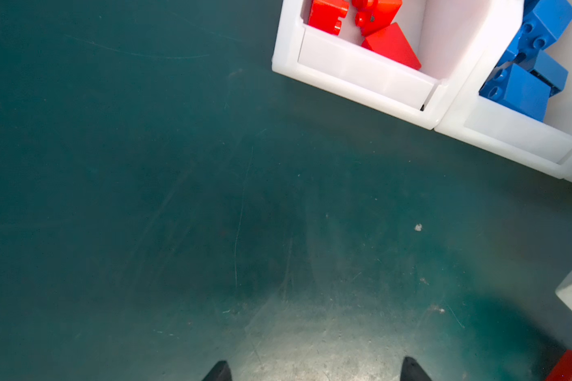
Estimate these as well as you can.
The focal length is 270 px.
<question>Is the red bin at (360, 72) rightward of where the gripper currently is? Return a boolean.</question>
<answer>true</answer>
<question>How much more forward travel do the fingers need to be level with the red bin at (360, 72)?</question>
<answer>130 millimeters</answer>
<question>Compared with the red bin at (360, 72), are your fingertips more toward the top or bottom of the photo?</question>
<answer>bottom</answer>
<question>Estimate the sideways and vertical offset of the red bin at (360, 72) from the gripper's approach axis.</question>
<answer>right 29 millimeters; up 77 millimeters</answer>
